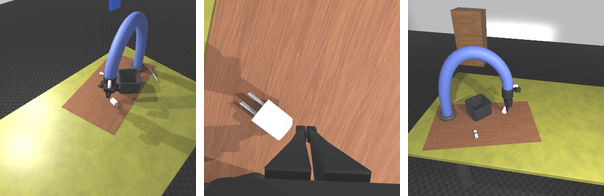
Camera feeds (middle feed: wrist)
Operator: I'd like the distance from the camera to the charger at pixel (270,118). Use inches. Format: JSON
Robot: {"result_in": 5.1}
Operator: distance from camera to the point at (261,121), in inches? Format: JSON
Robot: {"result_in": 5.1}
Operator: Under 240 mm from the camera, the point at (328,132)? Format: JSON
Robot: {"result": true}
